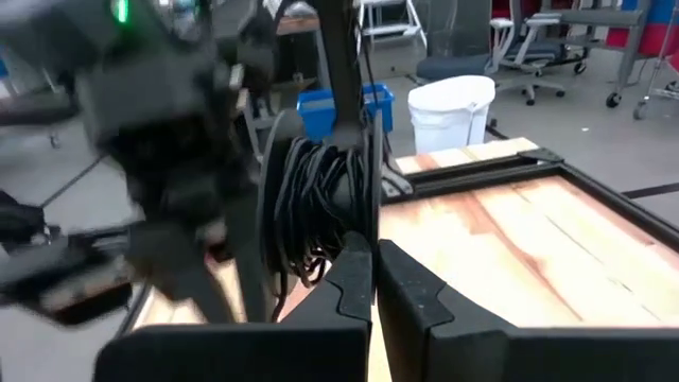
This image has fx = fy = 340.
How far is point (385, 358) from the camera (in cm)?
36.9
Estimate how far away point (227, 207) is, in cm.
16.9
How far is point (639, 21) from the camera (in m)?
2.561
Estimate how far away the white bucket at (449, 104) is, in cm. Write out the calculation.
Physical span ~ 37.5 cm
Opposite edges: (412, 120), (488, 106)
Span in pixels = sqrt((488 - 412)**2 + (120 - 106)**2) = 77 px
Depth = focal length * physical span / span in pixels = 340 * 37.5 / 77 = 165.6 cm
